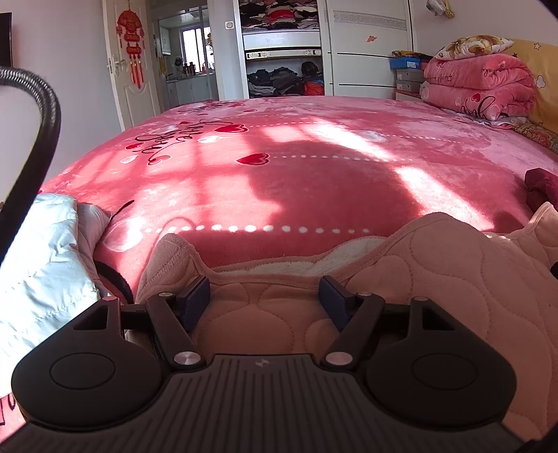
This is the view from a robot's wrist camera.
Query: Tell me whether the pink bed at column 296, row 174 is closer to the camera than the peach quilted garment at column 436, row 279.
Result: No
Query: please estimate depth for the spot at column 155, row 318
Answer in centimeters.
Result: Depth: 7.9 cm.
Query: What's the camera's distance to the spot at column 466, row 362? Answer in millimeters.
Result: Somewhere near 46 mm.
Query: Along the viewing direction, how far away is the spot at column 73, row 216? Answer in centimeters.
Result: I'd estimate 19.0 cm.
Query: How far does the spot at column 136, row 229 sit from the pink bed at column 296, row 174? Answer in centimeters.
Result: Straight line: 20.9 cm.
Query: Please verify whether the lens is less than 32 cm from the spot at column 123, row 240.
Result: Yes
